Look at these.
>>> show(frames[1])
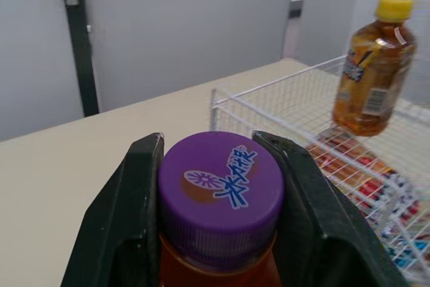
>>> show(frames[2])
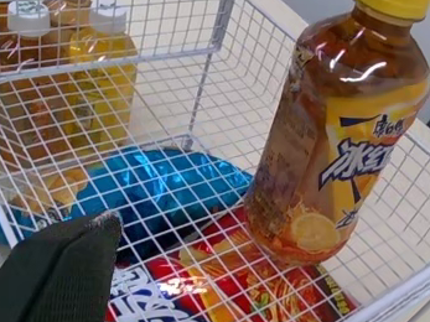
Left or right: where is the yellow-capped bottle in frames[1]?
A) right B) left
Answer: A)
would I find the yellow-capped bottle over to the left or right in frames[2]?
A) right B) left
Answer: A)
